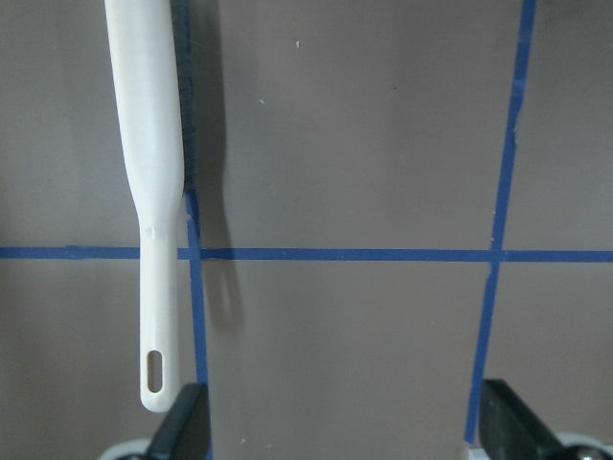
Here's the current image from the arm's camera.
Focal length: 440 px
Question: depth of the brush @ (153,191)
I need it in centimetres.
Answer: 28.4 cm.

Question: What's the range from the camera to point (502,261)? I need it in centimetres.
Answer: The depth is 36.6 cm.

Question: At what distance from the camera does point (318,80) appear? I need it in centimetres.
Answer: Roughly 32.3 cm from the viewpoint.

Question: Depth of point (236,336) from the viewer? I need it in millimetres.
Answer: Roughly 377 mm.

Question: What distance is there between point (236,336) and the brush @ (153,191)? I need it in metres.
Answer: That's roughly 0.154 m.

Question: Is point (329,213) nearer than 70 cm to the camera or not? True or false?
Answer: true

